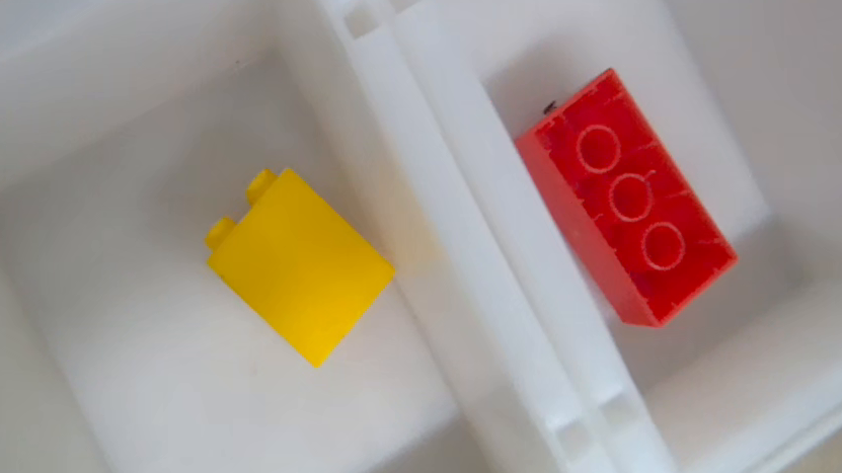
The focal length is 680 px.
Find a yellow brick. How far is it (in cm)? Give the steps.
Location: (302, 267)
Edge pixels: (246, 215), (358, 319)
Apparent size = √((358 - 246)² + (319 - 215)²) = 153 px
Physical size ≈ 3.8 cm
Depth = focal length · physical size / apparent size = 680 · 3.8 / 153 = 16.9 cm
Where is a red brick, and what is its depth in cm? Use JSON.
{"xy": [629, 198], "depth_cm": 19.9}
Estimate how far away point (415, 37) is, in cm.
13.5
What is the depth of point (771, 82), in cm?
20.4
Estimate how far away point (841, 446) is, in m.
0.226
